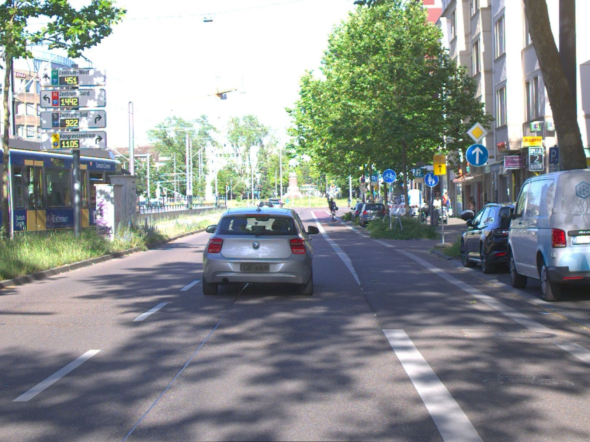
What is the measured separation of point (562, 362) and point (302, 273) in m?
7.60

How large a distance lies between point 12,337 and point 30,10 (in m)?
15.9

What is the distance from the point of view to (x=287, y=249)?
62.7 feet

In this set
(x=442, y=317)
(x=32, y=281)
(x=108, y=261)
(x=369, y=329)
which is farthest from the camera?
(x=108, y=261)

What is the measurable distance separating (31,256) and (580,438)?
17380mm

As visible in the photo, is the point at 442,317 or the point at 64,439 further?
the point at 442,317

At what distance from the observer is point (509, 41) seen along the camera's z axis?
208ft

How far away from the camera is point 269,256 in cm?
1911

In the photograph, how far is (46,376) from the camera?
10.8m

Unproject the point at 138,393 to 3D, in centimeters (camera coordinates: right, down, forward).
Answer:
(-122, 134, 987)

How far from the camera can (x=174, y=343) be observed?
1334 cm

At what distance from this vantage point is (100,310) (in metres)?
17.1

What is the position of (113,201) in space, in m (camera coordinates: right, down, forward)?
(-5.18, -0.56, 36.00)

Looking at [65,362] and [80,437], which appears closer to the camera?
[80,437]

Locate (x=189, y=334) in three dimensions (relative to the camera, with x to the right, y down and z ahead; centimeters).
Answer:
(-119, 127, 1424)

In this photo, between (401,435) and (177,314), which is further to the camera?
(177,314)

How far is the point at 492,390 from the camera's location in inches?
402

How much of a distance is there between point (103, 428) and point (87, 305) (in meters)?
9.66

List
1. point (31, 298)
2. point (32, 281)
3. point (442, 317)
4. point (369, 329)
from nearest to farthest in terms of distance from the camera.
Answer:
point (369, 329) < point (442, 317) < point (31, 298) < point (32, 281)

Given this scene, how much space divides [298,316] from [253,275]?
2.78 meters

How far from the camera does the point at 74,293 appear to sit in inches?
781

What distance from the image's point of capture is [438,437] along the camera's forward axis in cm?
819

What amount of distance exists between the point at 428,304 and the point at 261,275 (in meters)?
2.54
